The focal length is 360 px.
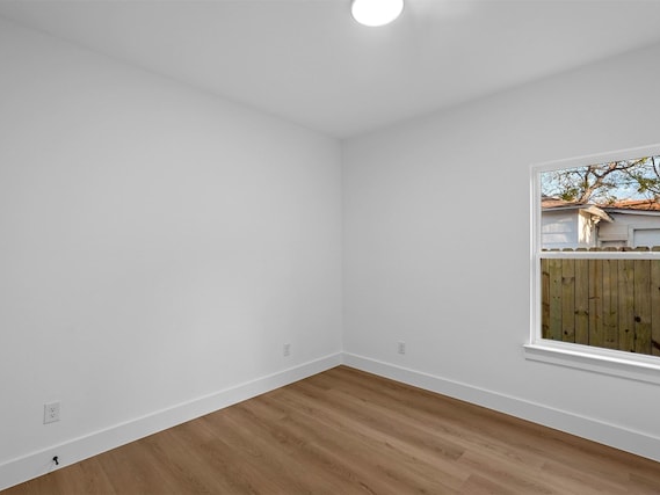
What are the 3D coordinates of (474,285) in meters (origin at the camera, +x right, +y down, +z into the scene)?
(1.25, 0.33, 3.10)

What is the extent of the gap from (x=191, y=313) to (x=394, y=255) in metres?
2.01

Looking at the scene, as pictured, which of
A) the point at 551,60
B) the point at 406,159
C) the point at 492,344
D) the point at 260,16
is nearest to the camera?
the point at 260,16

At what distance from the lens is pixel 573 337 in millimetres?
2766

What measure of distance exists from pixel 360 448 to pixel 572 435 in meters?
1.53

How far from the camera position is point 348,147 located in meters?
4.11

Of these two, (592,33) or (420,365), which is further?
(420,365)

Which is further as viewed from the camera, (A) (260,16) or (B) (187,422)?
(B) (187,422)

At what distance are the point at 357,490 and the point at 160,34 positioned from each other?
293 cm

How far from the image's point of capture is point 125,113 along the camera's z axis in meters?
2.44

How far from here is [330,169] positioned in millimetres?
4040

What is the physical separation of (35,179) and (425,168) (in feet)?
9.86

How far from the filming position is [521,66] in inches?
101

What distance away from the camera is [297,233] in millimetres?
3661

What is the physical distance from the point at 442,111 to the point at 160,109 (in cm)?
241

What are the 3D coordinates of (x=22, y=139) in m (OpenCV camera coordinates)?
(-1.78, -0.63, 2.02)

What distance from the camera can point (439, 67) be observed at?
258cm

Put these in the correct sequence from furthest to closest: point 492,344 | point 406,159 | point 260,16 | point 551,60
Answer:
point 406,159, point 492,344, point 551,60, point 260,16

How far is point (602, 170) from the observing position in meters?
2.64

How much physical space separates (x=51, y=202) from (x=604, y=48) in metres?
3.62

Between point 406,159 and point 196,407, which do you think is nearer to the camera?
point 196,407

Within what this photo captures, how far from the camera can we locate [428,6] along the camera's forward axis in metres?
1.96

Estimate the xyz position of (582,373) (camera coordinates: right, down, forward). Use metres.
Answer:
(1.79, 0.90, 2.57)
